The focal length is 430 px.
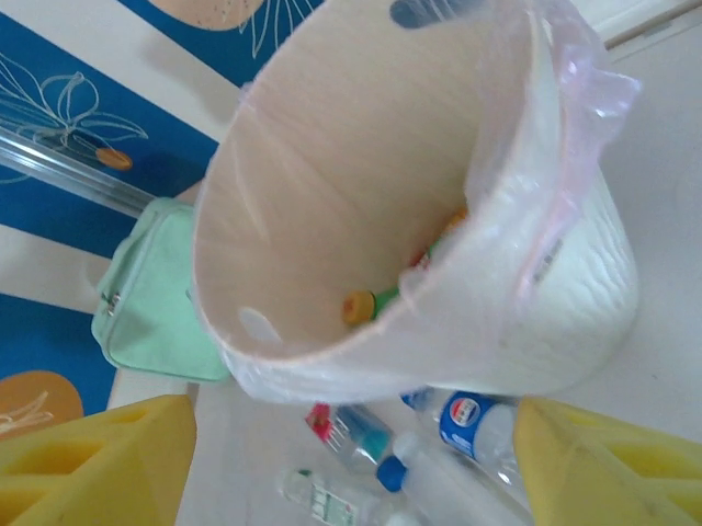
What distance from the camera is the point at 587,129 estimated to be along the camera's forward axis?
0.185 meters

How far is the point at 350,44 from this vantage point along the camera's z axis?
0.331 metres

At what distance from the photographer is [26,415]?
656 mm

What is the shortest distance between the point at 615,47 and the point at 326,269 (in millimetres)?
405

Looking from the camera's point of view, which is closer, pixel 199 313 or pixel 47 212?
pixel 199 313

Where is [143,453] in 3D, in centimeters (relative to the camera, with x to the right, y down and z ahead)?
(-3.5, 3.2, 7.3)

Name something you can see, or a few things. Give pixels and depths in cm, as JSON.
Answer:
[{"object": "bin", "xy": [570, 308], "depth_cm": 25.7}]

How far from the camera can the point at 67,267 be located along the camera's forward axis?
29.23 inches

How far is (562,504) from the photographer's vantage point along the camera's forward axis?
0.075 meters

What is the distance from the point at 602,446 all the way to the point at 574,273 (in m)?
0.191

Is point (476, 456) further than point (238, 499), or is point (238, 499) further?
point (238, 499)

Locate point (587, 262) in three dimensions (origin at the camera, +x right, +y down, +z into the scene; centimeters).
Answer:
(13.7, 0.0, 24.7)

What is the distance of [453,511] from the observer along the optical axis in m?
0.368

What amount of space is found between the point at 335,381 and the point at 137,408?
0.455 ft

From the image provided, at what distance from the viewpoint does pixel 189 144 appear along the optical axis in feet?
2.301

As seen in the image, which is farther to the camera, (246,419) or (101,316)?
(246,419)

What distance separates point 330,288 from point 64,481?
0.339 metres

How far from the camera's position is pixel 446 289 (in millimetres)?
169
